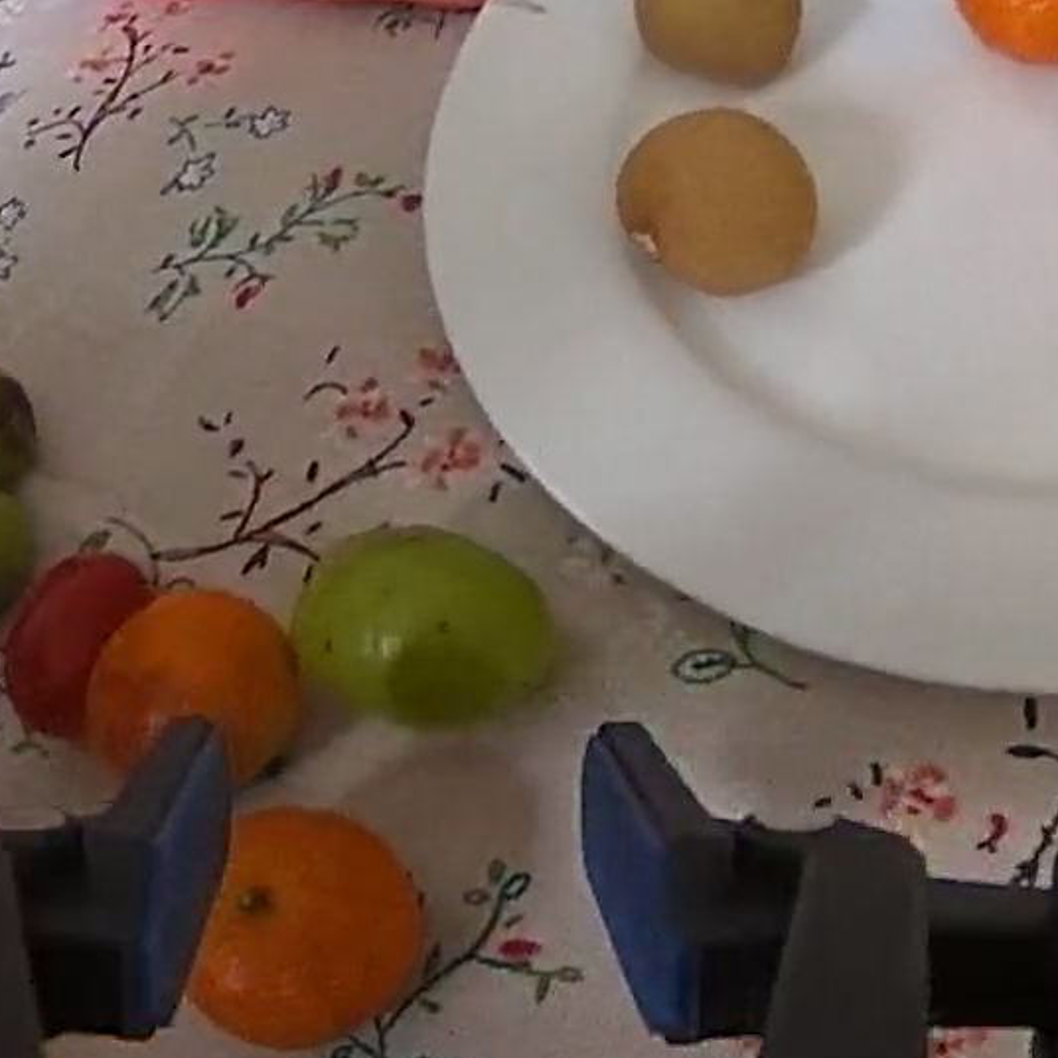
Input: Does a tool sliding straight from the red cherry tomato located at (77, 601) to the brown kiwi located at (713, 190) move toward the image's right edge?
Output: yes
Input: If paper is unrolled rightward across the image from beyond both, which of the brown kiwi or the red cherry tomato located at (77, 601) vanishes under it second?
Output: the brown kiwi
Input: If this photo were rotated 180 degrees, would the large orange mandarin located at (308, 948) end up left of centre?
Output: no
